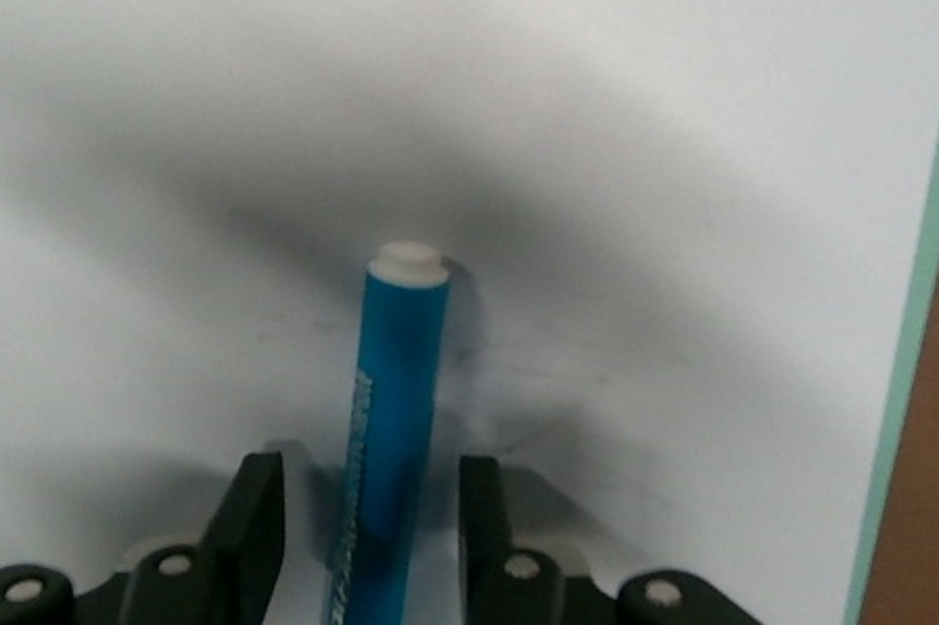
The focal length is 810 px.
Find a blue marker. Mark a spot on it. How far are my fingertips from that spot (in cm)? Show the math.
Where the fingertips would meet: at (376, 507), depth ~ 16.4 cm
Blue marker: at (408, 276), depth ~ 15.1 cm
Forward = object depth - fingertip depth = 15.1 - 16.4 = -1.3 cm
Right of the fingertips ~ 0.7 cm
Down from the fingertips ~ -4.8 cm
Total distance = sqrt(forward**2 + right**2 + down**2) = sqrt((-1.3)**2 + 0.7**2 + (-4.8)**2) = 5.0 cm
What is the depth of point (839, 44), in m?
0.154
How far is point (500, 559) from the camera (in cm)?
11.9
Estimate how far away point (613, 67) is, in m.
0.154
